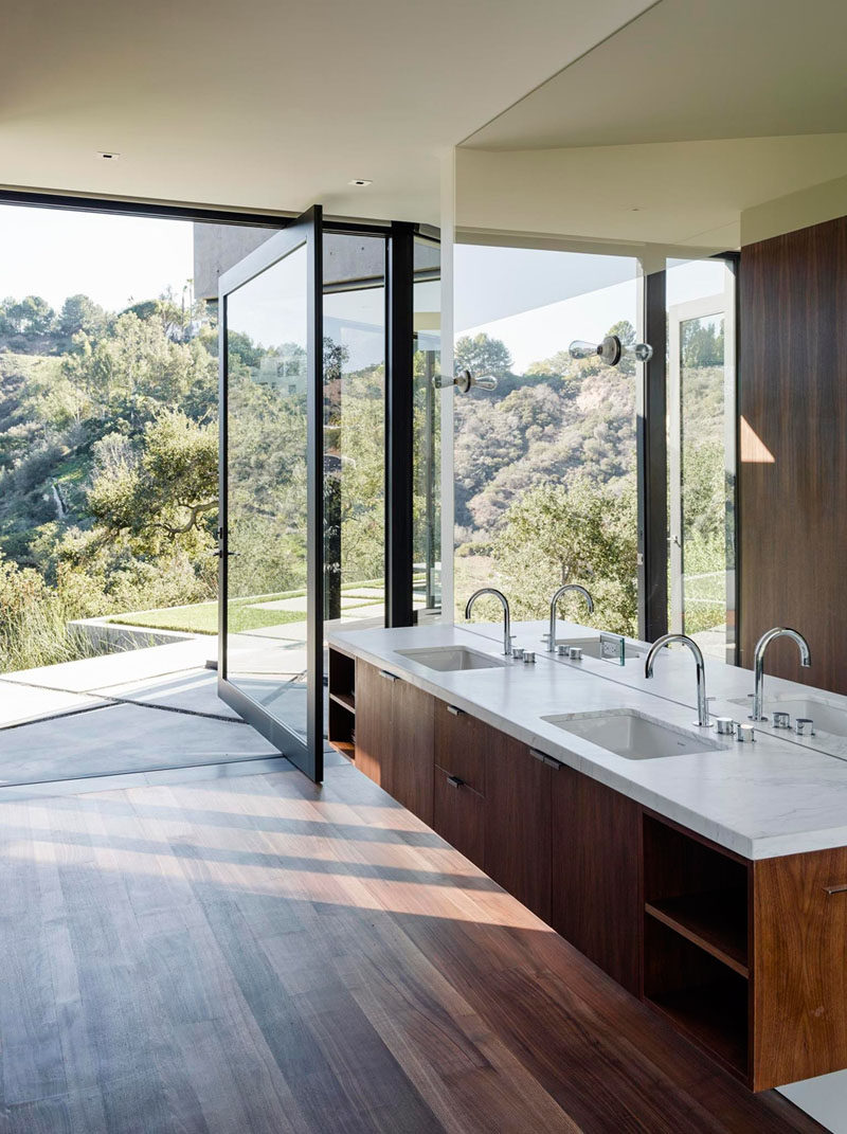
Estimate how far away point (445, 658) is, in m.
3.346
